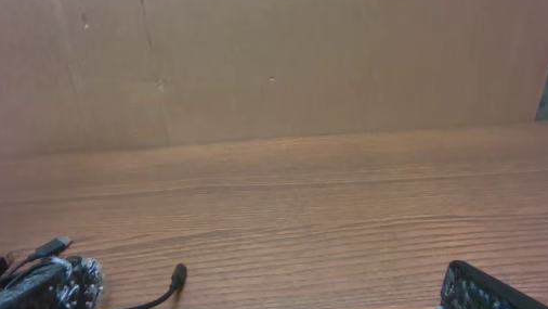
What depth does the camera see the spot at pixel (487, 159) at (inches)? Its depth is about 20.3 in.
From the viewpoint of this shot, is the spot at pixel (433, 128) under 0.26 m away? no
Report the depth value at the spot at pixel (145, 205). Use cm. It's 47.1 cm away.
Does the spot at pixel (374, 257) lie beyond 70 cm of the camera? no
